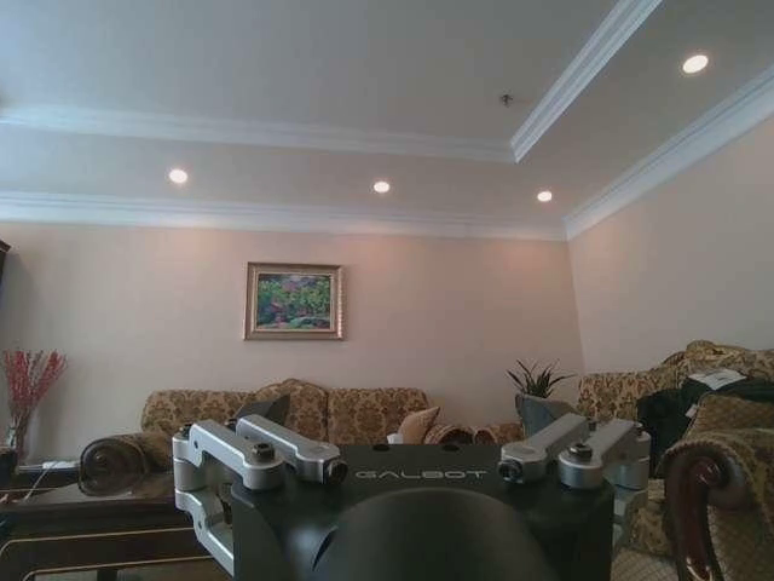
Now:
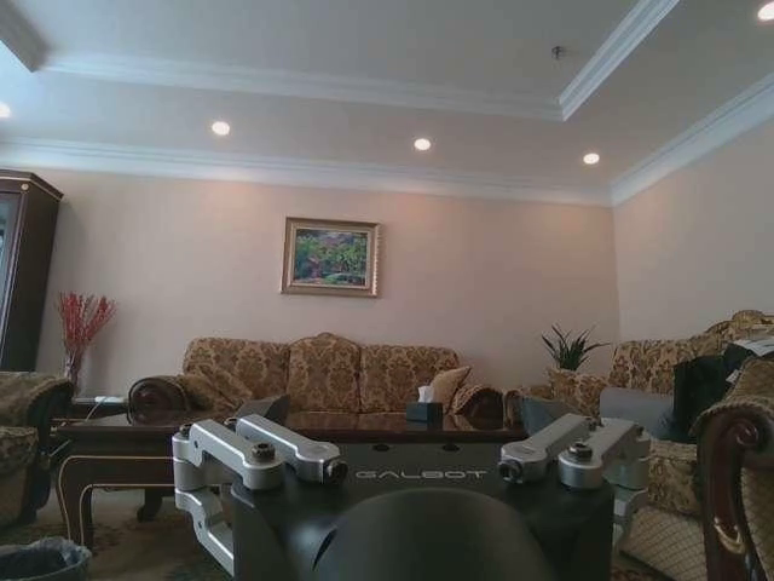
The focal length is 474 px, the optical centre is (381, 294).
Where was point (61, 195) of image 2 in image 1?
[7, 247]
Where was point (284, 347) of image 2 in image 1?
[249, 396]
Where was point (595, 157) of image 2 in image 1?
[548, 195]
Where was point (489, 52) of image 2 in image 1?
[441, 100]
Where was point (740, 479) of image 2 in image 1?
[707, 518]
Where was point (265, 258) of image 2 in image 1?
[227, 304]
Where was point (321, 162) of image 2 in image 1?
[281, 207]
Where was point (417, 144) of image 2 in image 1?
[377, 187]
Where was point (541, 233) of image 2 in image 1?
[501, 268]
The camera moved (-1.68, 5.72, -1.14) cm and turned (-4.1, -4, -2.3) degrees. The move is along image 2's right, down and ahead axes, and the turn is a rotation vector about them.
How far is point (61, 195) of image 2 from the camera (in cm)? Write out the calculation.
In image 1: (7, 247)
Lens distortion: small
Without the rotation = (7, 247) rotated by (4.1, 4, 2.3) degrees = (57, 202)
Disparity in y = 202 - 195 = 7 px, too small to triangulate
Estimated depth ≈ 364.4 cm
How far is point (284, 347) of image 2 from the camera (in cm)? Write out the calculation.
In image 1: (249, 396)
Lens distortion: small
Without the rotation = (249, 396) rotated by (4.1, 4, 2.3) degrees = (282, 355)
Disparity in y = 355 - 347 = 8 px, too small to triangulate
Estimated depth ≈ 347.8 cm
